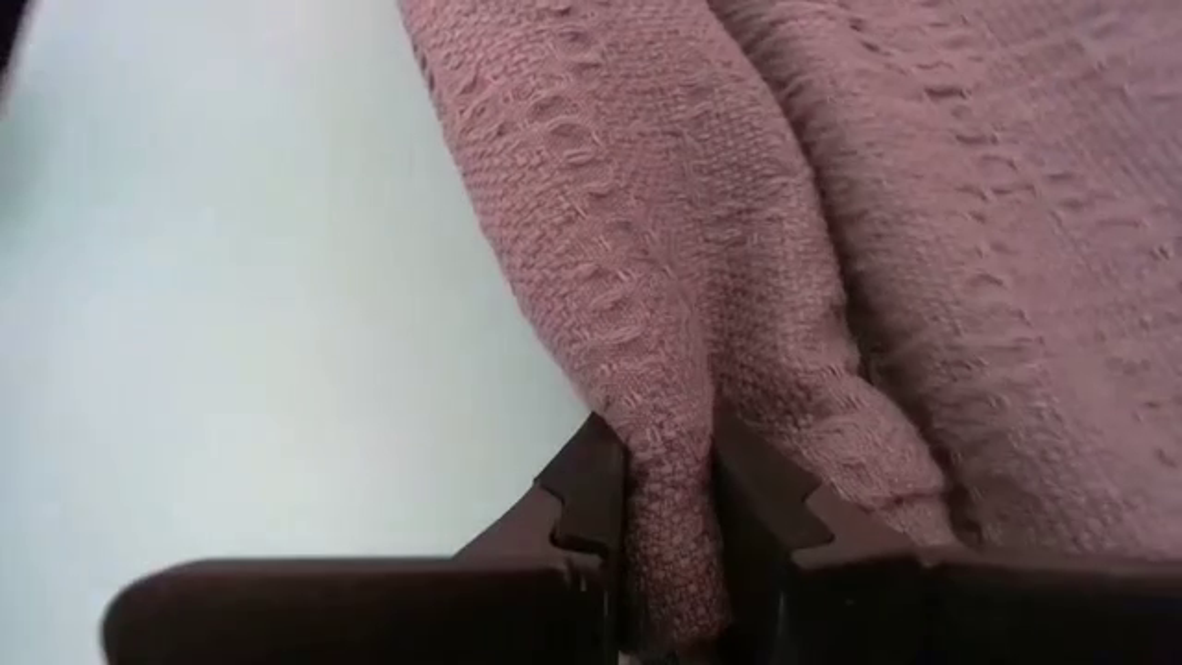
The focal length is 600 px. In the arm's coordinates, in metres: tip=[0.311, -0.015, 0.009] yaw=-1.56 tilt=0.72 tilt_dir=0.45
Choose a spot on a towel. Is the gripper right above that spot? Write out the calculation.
Towel: at (675, 484)
Going straight down, the gripper lands at: (650, 436)
Gap right in the picture: about 0.008 m
Gap up in the picture: about -0.009 m
Picture right, in the arm's axes = (cos(yaw), sin(yaw)) = (cos(-1.56), sin(-1.56)) = (0.011, -1.000)
Picture up, in the arm's axes = (-sin(yaw), cos(yaw)) = (1.000, 0.011)
Move = gap right * picture right + gap up * picture up = 0.008 * (0.011, -1.000) + (-0.009) * (1.000, 0.011) = (-0.009, -0.008) m
Goal = tip + move = (0.311, -0.015) + (-0.009, -0.008) = (0.302, -0.023) m
Length of the move = sqrt((-0.009)^2 + (-0.008)^2) = 0.012 m
Lined up (within 0.02 m)? 0.012 < 0.02, so yes
